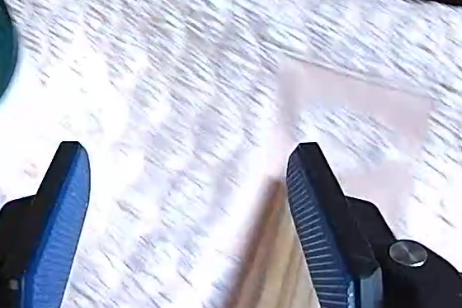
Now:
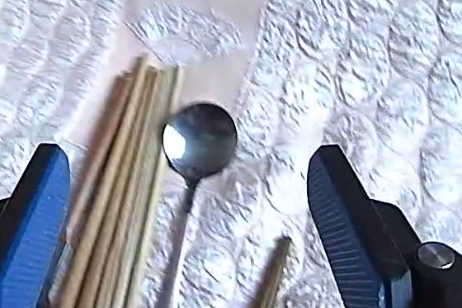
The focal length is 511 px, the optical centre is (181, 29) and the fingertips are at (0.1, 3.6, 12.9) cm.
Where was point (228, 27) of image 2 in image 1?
[391, 135]
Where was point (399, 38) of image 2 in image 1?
out of view
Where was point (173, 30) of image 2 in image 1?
[332, 134]
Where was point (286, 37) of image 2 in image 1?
[449, 150]
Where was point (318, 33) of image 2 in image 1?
out of view
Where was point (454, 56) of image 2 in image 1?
out of view
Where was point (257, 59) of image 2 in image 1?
[418, 170]
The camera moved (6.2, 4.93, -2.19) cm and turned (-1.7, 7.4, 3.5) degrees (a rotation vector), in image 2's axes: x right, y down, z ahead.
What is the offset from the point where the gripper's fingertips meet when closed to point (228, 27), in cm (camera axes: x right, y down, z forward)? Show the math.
Same point in image 1: (391, 135)
Lens distortion: too large to triangulate
Estimated depth ≈ 32.1 cm
Right of the camera = (x - centre x) · depth / focal length = (228 - 181) · 32.1 / 511 = 3.0 cm
Down from the camera = (y - centre y) · depth / focal length = (27 - 29) · 32.1 / 511 = -0.1 cm
Offset = (right, down, depth) - fingertips = (3.0, -0.1, 32.1) - (0.1, 3.6, 12.9) = (2.9, -3.7, 19.2) cm
Between the fingers? no
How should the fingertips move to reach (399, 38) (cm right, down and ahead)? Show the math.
Same point in image 1: out of view, so can't triangulate
Estimated depth ≈ 28.1 cm
Right of the camera ≈ 12.8 cm
Down from the camera ≈ 0.5 cm
Offset = (right, down, depth) - fingertips = (12.8, 0.5, 28.1) - (0.1, 3.6, 12.9) = (12.7, -3.1, 15.2) cm
Between the fingers? no
